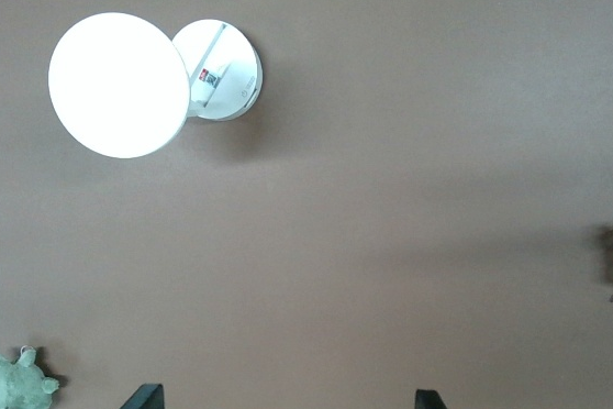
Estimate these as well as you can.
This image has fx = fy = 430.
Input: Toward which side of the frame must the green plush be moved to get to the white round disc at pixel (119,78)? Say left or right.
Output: right
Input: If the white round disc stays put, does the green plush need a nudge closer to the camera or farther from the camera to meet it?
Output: closer
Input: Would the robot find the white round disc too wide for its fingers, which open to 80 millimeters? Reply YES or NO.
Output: YES
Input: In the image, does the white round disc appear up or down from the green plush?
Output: up
